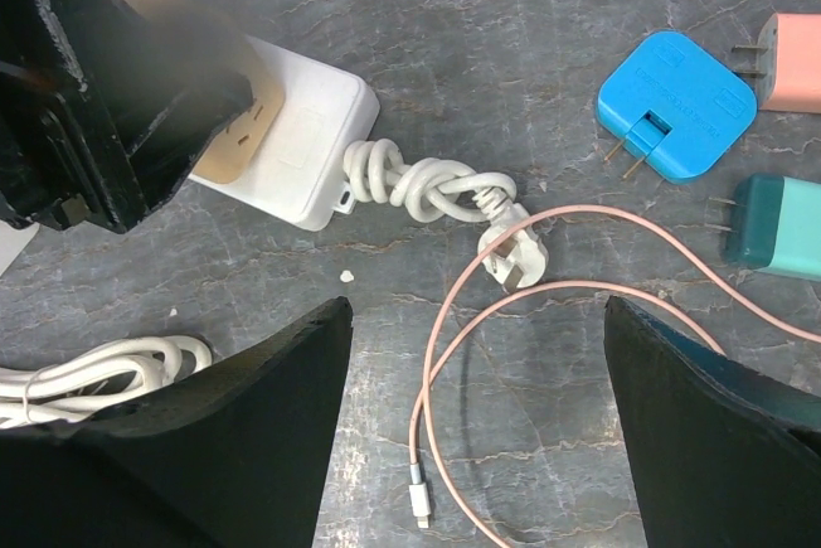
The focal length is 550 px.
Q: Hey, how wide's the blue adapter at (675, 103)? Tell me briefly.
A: The span of the blue adapter at (675, 103) from edge to edge is 0.065 m.
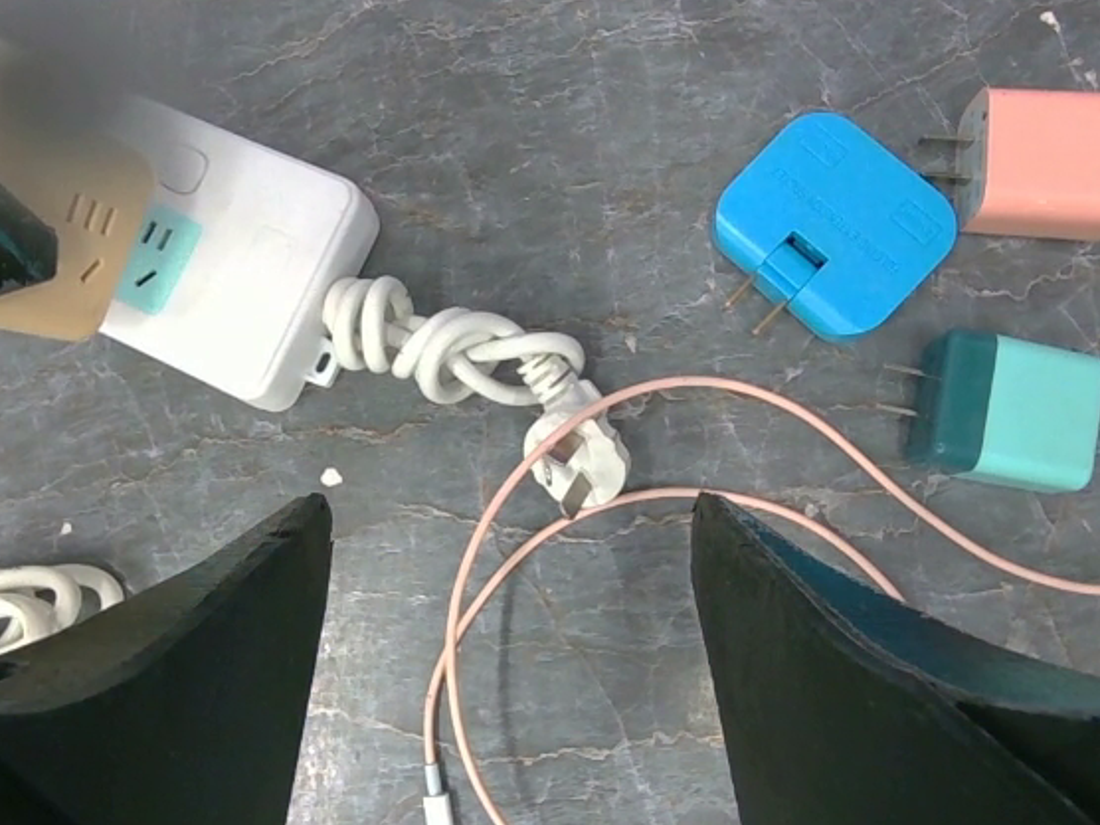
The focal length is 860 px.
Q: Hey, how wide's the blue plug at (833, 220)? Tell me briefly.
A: The span of the blue plug at (833, 220) from edge to edge is 0.064 m.
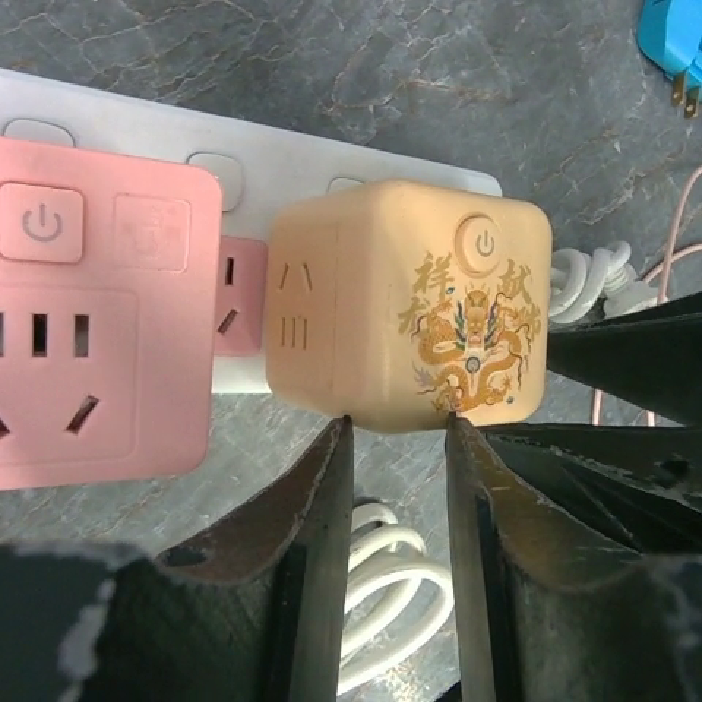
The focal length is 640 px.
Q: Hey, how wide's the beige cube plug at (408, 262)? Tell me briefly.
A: The span of the beige cube plug at (408, 262) from edge to edge is 0.072 m.
